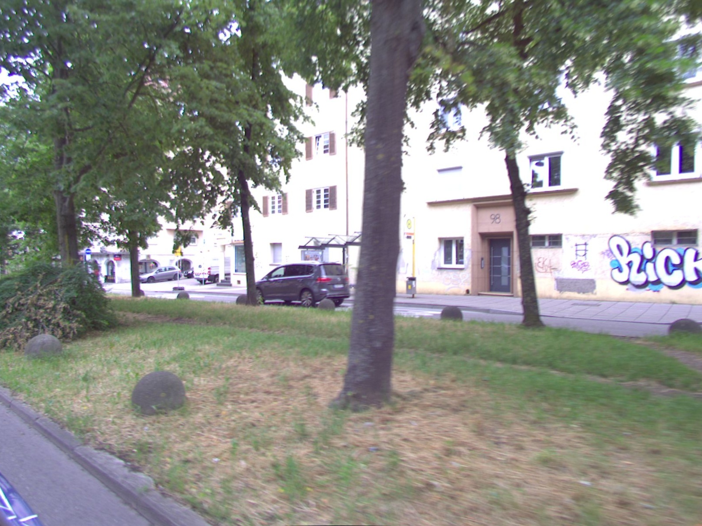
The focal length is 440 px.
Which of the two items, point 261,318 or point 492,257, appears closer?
point 261,318

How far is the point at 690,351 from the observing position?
5.84 metres

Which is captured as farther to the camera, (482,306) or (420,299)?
(420,299)

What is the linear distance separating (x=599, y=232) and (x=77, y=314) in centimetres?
1623

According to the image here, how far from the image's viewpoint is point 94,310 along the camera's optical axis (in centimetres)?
855

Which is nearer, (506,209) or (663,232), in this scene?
(663,232)

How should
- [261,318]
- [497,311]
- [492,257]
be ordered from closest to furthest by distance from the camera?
[261,318], [497,311], [492,257]

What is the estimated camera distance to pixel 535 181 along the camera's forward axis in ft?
26.9

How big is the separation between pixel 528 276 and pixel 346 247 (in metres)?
14.0

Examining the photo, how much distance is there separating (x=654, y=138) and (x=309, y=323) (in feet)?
21.5

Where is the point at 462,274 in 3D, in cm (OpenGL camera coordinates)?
(488, -49, -1927)

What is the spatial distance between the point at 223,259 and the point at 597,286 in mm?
24033

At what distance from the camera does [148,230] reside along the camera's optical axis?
15.3 meters

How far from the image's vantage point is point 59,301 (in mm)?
8015

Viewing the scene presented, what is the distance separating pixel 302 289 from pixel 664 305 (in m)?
11.7

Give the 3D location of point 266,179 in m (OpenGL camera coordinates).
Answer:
(-2.65, 2.54, -13.70)

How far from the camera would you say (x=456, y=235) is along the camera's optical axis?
63.7 feet

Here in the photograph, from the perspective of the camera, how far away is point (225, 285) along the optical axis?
3070cm

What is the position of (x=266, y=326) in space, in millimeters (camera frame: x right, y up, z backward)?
(-1655, -1208, -8513)

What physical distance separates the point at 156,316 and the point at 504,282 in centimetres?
1399

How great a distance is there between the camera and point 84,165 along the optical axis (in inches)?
352

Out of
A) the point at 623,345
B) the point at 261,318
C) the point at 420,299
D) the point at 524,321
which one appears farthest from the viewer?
the point at 420,299

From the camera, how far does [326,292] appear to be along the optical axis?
49.2 ft
